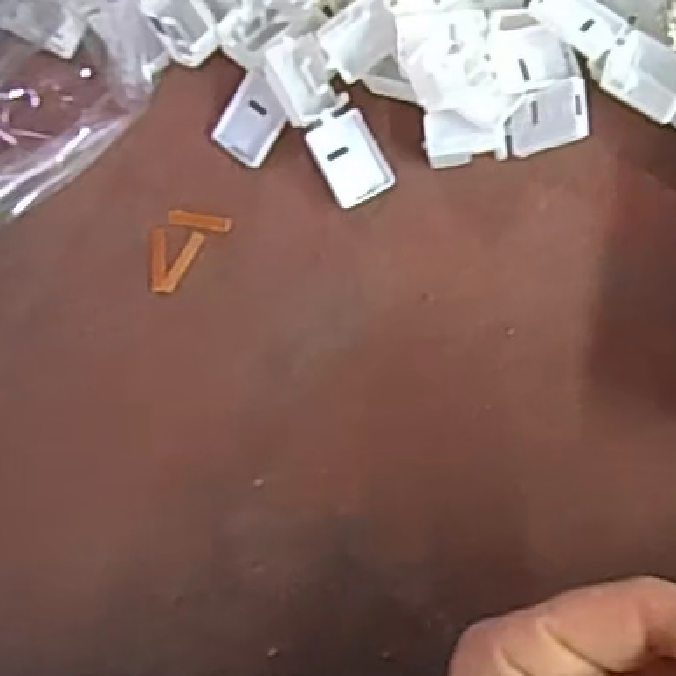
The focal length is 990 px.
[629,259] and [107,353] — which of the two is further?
[107,353]

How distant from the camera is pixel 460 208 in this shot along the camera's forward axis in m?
0.323

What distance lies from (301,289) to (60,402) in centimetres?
9.0

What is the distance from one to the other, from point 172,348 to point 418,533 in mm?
103

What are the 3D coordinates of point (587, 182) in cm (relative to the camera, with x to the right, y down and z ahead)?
(8.0, -5.0, 31.4)

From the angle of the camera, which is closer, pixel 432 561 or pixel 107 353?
pixel 432 561

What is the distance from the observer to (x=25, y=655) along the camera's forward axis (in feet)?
1.067

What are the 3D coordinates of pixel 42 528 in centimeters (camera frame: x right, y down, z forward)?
(-9.6, 6.2, 33.5)

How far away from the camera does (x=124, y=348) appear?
1.120ft

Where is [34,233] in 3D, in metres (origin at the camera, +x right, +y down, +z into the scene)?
(-0.105, -0.037, 0.354)

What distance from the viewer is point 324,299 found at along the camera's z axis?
1.083 feet

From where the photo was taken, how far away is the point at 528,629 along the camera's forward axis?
24.0 centimetres

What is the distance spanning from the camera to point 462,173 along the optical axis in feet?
1.063

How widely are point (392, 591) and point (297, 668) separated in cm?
3.7

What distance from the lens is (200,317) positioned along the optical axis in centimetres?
33.9

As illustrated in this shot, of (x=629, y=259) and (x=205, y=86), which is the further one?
(x=205, y=86)

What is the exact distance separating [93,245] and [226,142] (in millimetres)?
59

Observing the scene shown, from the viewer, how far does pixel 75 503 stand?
0.335 metres

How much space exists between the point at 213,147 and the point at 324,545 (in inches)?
5.45

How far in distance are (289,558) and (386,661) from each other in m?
0.043

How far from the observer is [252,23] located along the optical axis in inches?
13.37
